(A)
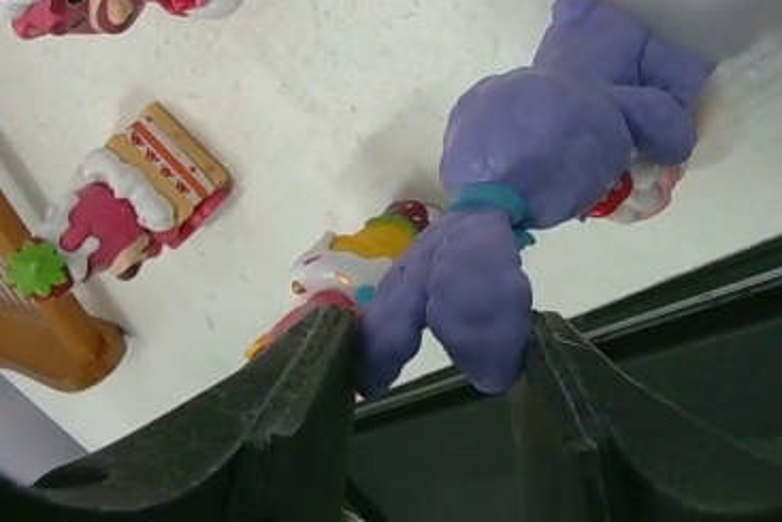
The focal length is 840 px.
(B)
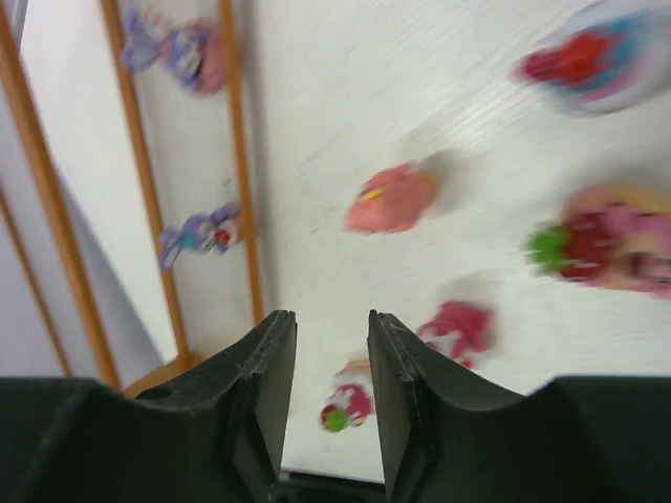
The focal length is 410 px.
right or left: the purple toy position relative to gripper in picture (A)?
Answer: right
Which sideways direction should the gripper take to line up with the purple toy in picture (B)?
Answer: left
